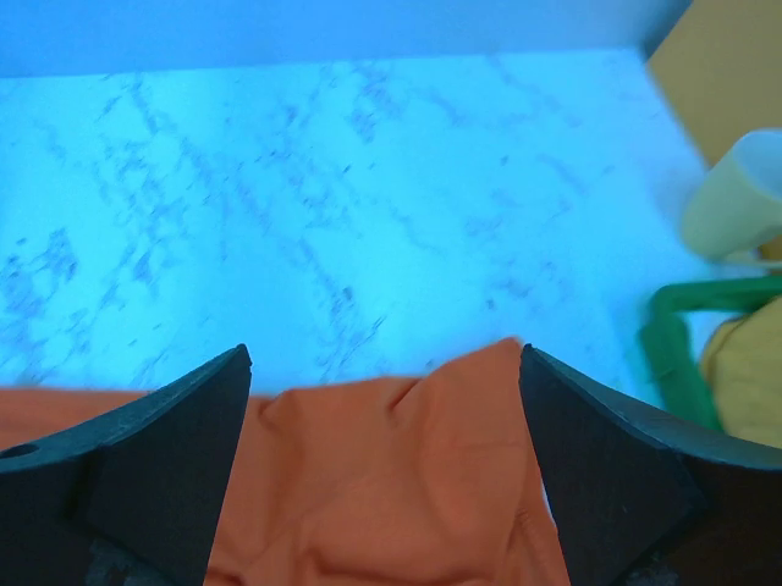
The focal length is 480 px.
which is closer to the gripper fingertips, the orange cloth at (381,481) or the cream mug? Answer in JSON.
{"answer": "orange cloth"}
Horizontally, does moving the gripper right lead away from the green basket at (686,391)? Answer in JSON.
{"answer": false}
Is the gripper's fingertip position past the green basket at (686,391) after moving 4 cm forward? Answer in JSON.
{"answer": false}
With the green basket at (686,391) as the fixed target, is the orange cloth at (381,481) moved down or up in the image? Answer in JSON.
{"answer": "up"}
